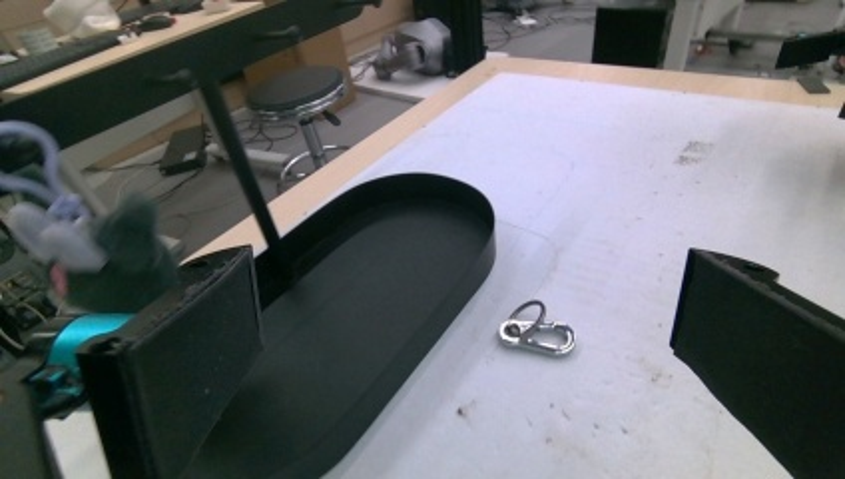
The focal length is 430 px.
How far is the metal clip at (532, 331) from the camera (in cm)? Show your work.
Actual size ≈ 4.2 cm
Edges: (512, 314), (559, 354)
Size in pixels = √((559 − 512)² + (354 − 314)²) = 62 px
Depth = focal length × actual size / size in pixels = 430 × 4.2 / 62 = 29.1 cm
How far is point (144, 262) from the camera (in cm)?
20.4
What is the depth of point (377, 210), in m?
0.415
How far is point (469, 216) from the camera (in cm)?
39.1
